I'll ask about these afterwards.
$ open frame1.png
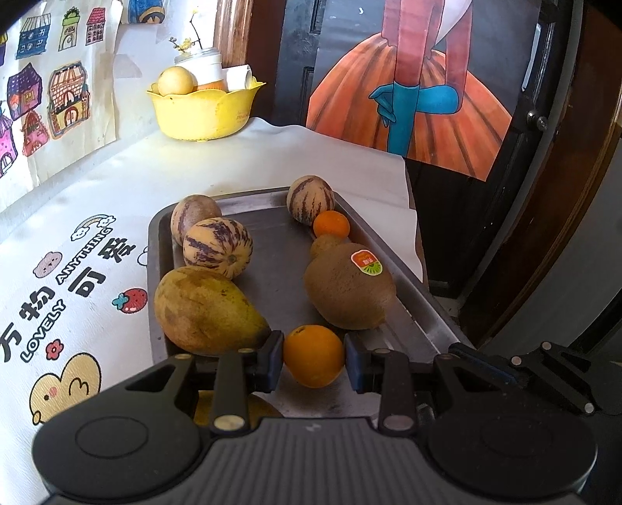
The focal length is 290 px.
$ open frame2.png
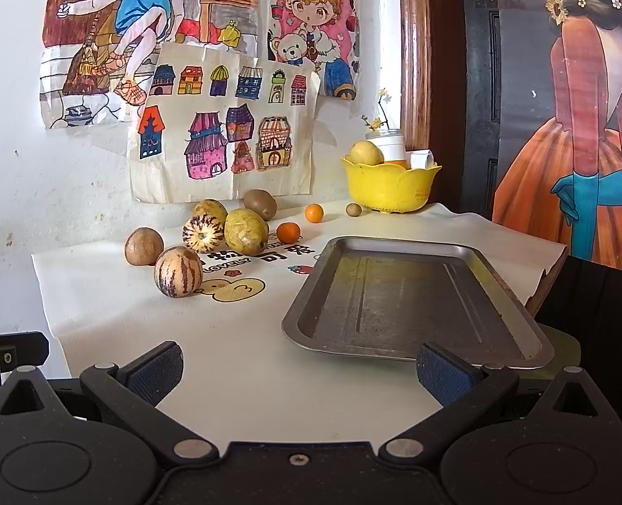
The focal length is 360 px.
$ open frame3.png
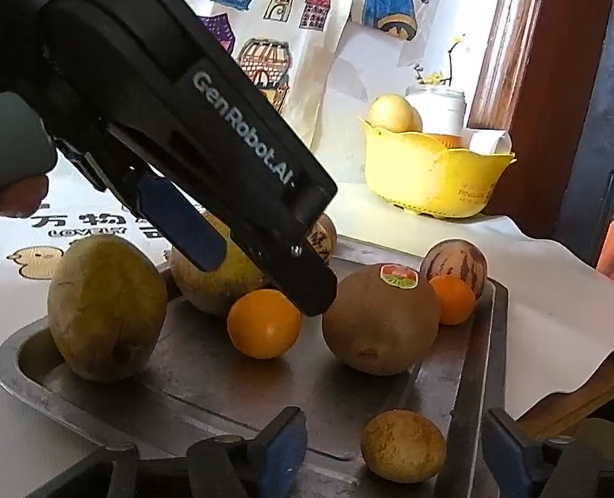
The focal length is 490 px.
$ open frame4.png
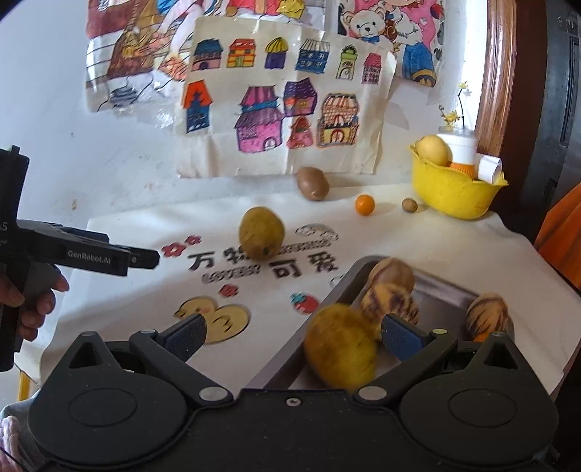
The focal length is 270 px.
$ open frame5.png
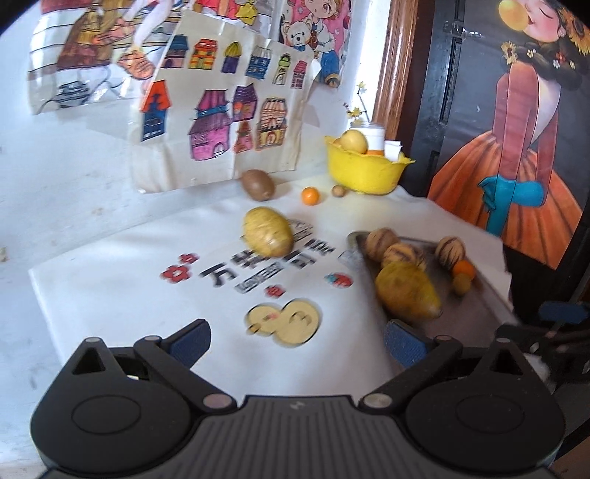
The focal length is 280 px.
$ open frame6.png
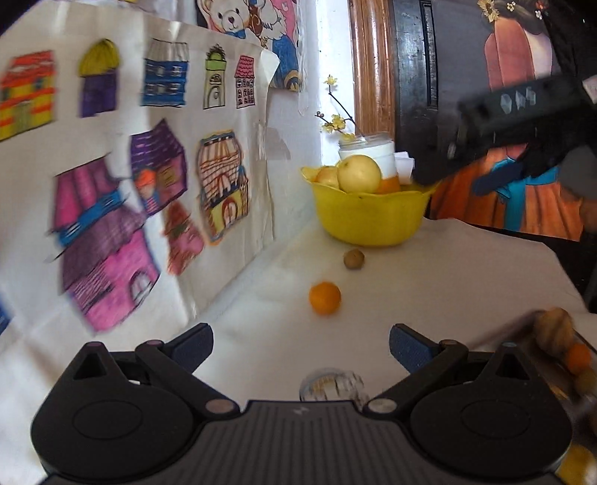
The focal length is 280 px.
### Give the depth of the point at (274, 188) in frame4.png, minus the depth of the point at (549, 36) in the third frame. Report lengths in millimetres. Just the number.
-171

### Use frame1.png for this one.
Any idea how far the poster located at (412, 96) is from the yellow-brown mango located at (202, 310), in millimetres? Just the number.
785

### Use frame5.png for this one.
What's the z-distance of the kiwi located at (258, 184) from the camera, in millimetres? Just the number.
452

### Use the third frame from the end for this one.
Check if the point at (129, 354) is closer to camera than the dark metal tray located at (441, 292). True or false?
True

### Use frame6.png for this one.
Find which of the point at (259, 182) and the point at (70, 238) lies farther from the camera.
point at (259, 182)

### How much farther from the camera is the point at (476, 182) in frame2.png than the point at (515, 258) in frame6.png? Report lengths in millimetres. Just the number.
557

